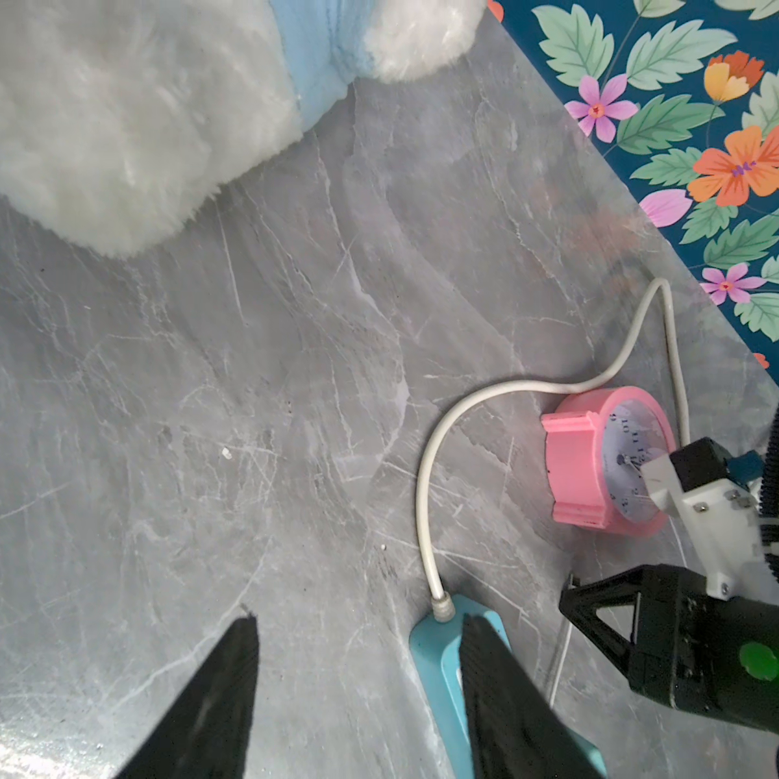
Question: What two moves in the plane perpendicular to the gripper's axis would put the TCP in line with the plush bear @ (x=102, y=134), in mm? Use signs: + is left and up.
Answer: [75, 93]

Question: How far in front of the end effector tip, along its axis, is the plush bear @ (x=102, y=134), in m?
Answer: 0.078

